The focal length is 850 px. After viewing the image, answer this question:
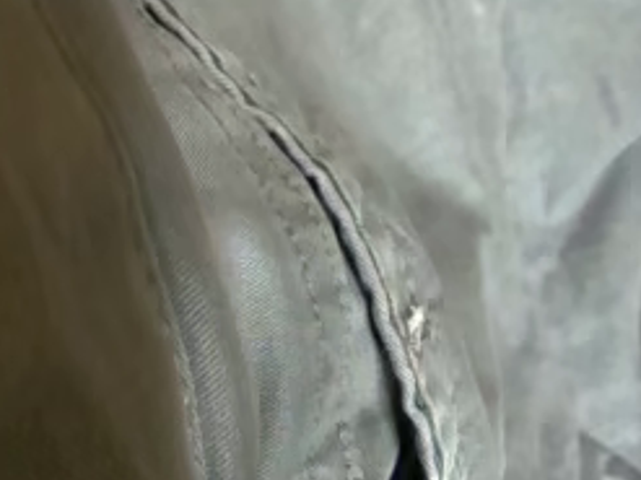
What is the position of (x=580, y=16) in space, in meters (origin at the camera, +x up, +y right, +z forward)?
(0.064, 0.073, 0.255)

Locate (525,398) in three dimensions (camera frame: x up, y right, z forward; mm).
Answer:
(-50, 63, 280)

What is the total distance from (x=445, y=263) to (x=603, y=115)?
65 mm

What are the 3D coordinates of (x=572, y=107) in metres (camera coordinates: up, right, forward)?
(0.039, 0.072, 0.261)

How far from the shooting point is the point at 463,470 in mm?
271

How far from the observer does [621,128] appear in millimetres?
271

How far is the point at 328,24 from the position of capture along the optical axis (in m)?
0.229

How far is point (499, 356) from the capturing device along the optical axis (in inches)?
10.73

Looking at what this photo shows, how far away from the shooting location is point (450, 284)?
26.0cm

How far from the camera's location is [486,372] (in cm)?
27.1

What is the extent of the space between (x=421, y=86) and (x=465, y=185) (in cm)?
3.2

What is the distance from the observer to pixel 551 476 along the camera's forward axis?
0.950 ft

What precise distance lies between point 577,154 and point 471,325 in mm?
60

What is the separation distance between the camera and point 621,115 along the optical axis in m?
0.269

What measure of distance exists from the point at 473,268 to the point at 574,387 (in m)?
0.058

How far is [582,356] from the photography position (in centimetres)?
28.5
